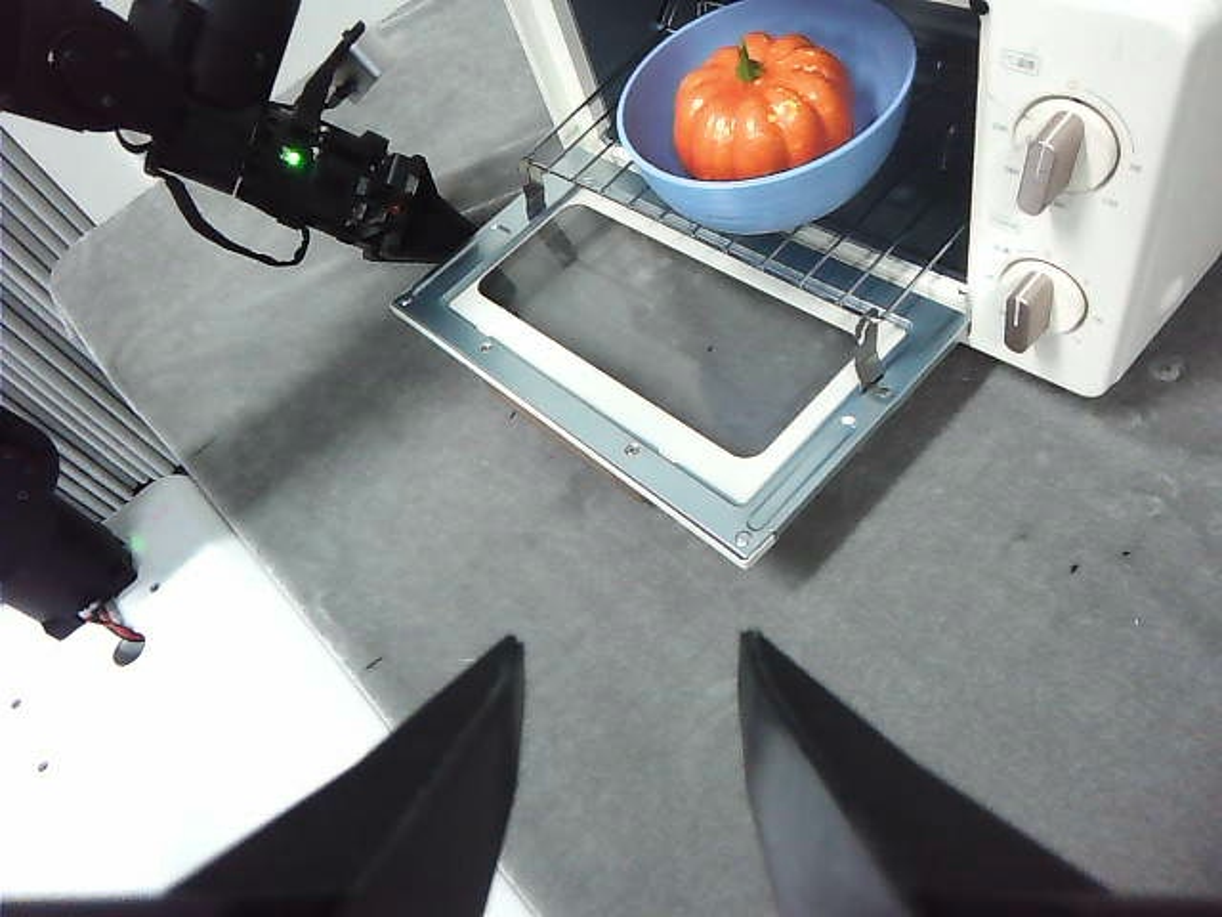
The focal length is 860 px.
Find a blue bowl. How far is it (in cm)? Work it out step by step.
Location: (863, 33)
Edges: (619, 117), (904, 117)
Size in pixels = 904 - 619 = 285 px
Actual size ≈ 12.8 cm
Depth = focal length × actual size / size in pixels = 860 × 12.8 / 285 = 38.6 cm
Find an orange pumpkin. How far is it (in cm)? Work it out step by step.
Location: (766, 106)
Edges: (676, 106), (852, 106)
Size in pixels = 852 - 676 = 176 px
Actual size ≈ 7.9 cm
Depth = focal length × actual size / size in pixels = 860 × 7.9 / 176 = 38.6 cm
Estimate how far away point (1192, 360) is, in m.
0.403
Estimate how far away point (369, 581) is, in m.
0.463
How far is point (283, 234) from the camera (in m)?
0.669
